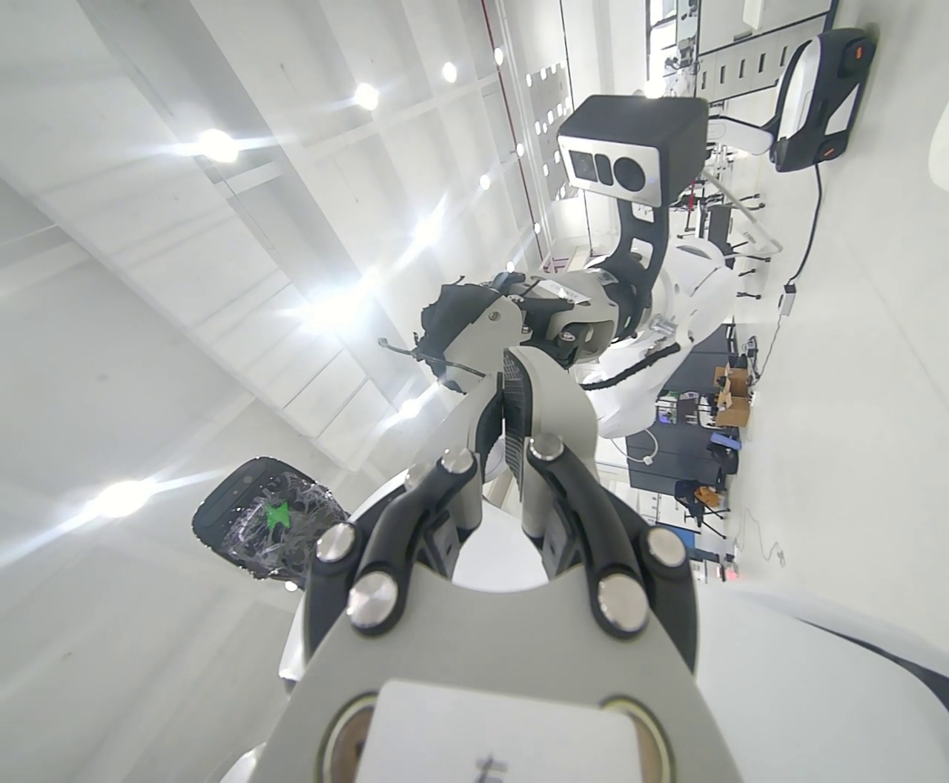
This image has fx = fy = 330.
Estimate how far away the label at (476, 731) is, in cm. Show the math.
Actual size ~ 3.9 cm
Edges: (369, 731), (635, 731)
Apparent size = 635 - 369 = 266 px
Depth = focal length * actual size / apparent size = 330 * 3.9 / 266 = 4.8 cm
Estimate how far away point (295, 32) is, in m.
3.14
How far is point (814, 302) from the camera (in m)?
1.95
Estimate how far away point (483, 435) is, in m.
0.11
